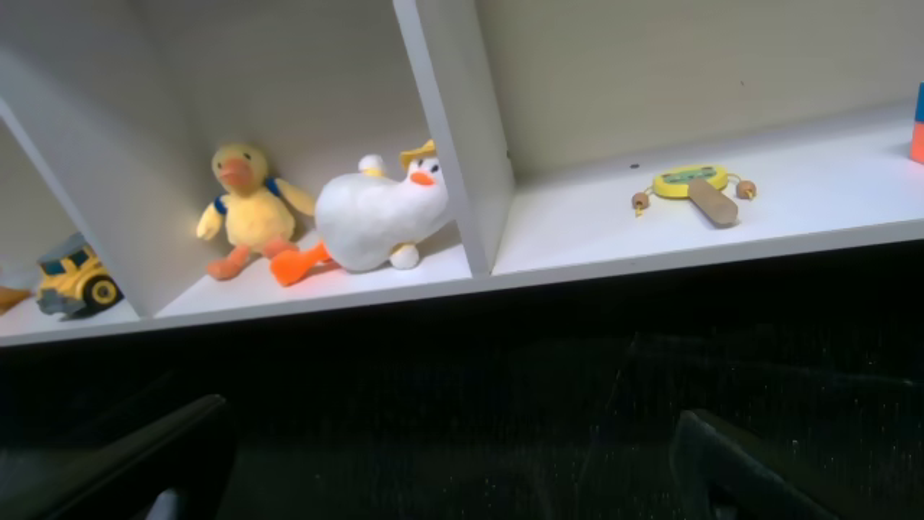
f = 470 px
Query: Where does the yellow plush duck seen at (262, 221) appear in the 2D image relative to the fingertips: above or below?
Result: Above.
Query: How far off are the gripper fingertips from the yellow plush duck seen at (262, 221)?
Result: Approx. 0.412 m.
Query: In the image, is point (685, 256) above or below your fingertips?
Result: Above.
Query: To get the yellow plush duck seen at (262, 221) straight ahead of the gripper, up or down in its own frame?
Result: Down.
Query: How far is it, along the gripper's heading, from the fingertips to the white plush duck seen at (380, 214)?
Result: Approx. 0.248 m.
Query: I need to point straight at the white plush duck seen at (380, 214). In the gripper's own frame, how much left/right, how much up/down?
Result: Left 0.063 m and down 0.058 m.
